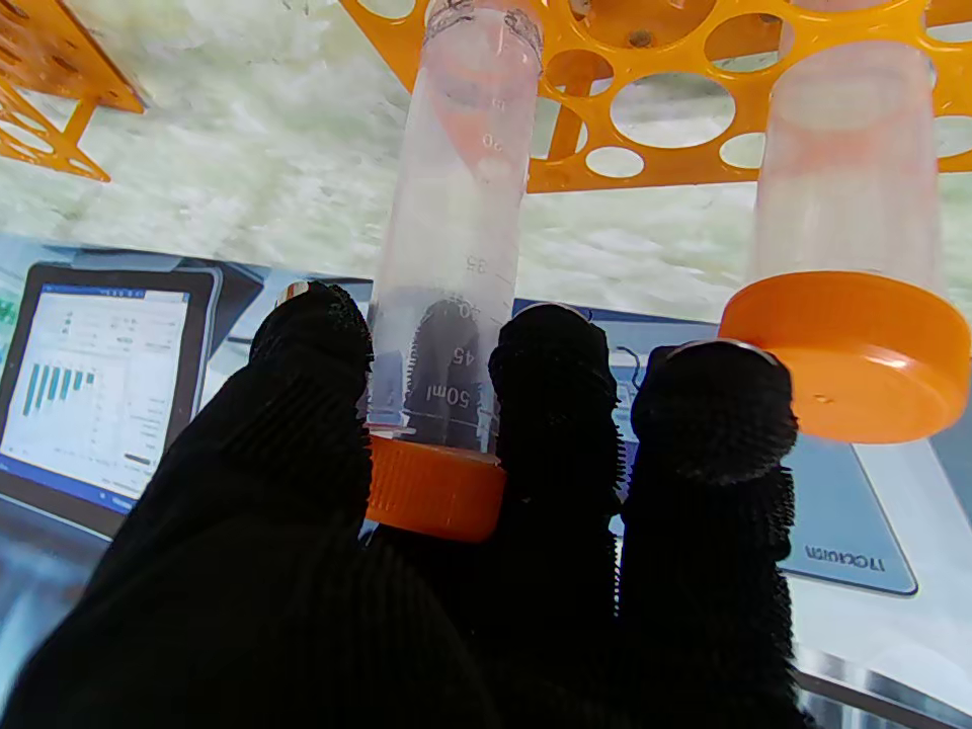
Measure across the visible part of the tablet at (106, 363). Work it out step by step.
Physical size ≈ 37.2 cm
Edge pixels: (67, 520), (129, 272)
Size in the image = √((129 − 67)² + (520 − 272)²) = 256 px
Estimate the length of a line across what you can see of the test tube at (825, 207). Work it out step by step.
Physical size ≈ 7.9 cm
Edge pixels: (803, 59), (862, 441)
Size in the image = √((862 − 803)² + (441 − 59)²) = 387 px
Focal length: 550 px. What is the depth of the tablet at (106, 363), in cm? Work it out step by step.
Depth = focal length × physical size / size in the image = 550 × 37.2 / 256 = 79.9 cm
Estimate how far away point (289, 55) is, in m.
0.242
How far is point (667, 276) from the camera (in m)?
0.330
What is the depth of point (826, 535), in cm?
47.7
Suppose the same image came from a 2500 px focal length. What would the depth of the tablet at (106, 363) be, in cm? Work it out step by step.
Depth = focal length × physical size / size in the image = 2500 × 37.2 / 256 = 363.3 cm
